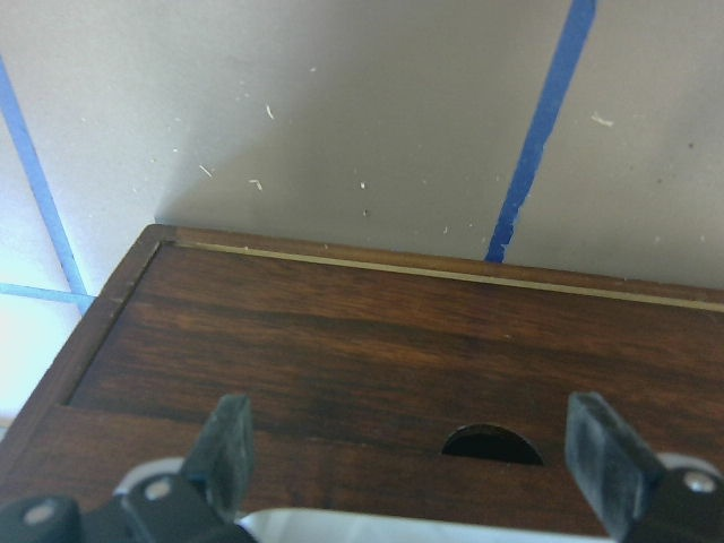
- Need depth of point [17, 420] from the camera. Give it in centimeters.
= 19
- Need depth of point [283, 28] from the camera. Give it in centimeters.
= 21
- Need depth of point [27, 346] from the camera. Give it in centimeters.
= 37
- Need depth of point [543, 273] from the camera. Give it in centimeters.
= 27
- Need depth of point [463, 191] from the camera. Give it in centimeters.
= 25
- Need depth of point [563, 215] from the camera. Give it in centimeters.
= 25
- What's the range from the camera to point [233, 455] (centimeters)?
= 13
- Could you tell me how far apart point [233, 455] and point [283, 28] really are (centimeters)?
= 16
